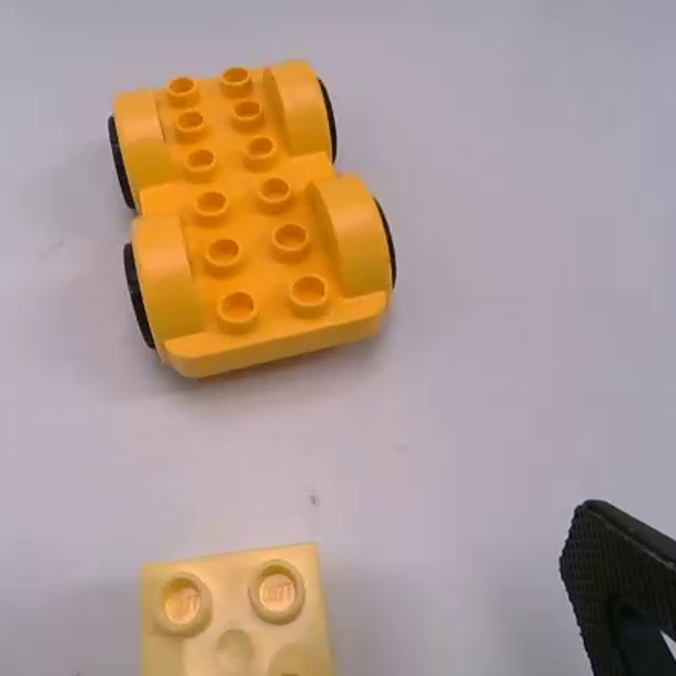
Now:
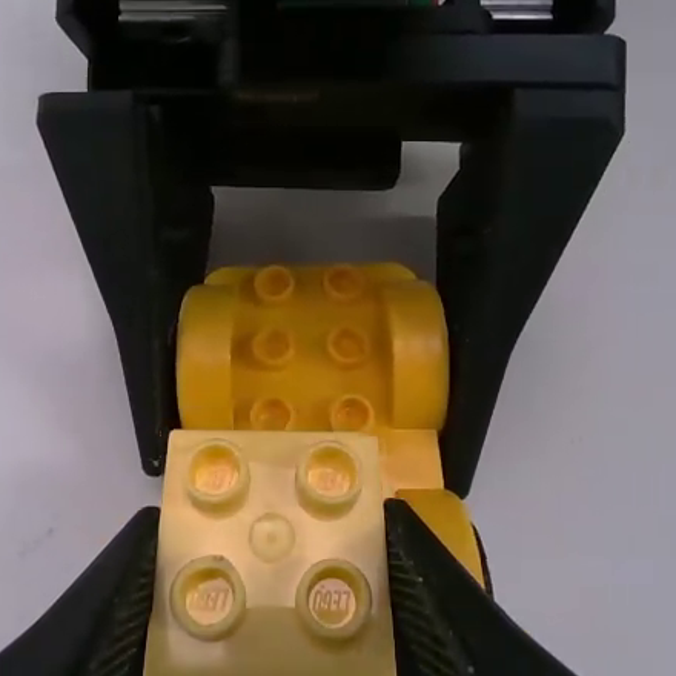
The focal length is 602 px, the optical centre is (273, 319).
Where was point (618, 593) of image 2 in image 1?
[486, 208]
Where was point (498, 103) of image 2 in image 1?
out of view
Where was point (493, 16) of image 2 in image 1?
out of view
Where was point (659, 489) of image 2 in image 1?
[508, 151]
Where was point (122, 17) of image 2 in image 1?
out of view
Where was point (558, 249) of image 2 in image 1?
moved
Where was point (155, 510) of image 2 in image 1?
on the gripper
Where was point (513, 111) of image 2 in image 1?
out of view
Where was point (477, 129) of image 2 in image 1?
out of view
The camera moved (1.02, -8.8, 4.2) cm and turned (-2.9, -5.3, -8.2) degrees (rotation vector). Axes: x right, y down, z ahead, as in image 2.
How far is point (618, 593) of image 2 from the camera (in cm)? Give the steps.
Same point in image 1: (486, 208)
Lens distortion: small
Without the rotation = (486, 208) rotated by (2.9, 5.3, 8.2) degrees = (570, 209)
Parallax in y = 209 - 593 = -384 px
Pixels from centre = 209 - 319 = -110 px
Depth = (focal length * move down - pixels from centre * move ahead) / parallax = (602 * (-8.8) - (-110) * 4.2) / (-384) = (-5297.6 - (-462)) / (-384) = -4835.6 / (-384) = 12.6 cm
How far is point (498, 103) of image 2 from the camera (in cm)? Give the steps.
Same point in image 1: out of view, so can't triangulate
Estimated depth: about 10.6 cm
